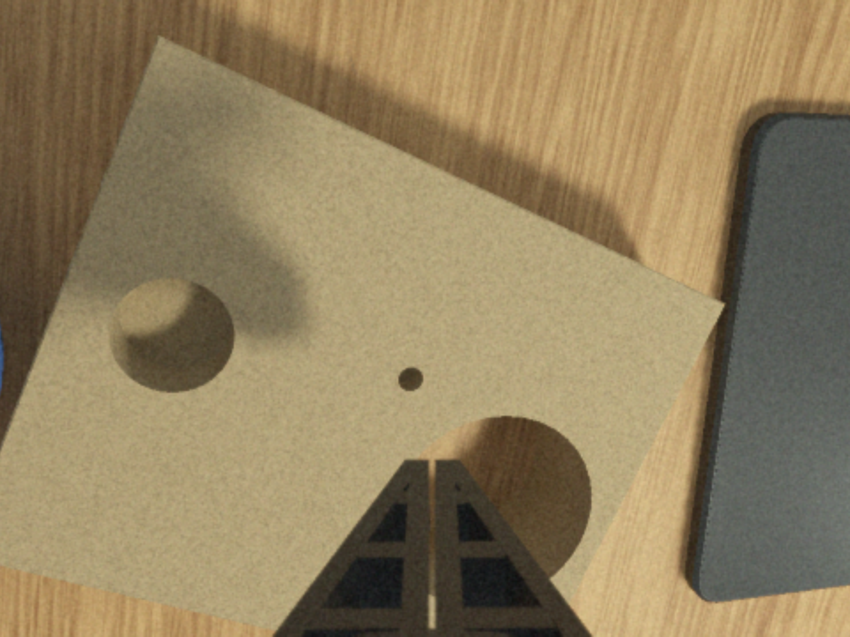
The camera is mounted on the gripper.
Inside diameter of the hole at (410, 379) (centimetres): 0.6
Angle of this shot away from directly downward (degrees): 20
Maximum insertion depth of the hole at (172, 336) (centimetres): 1.7
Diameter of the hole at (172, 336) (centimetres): 2.5
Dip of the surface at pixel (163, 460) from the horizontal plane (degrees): 0
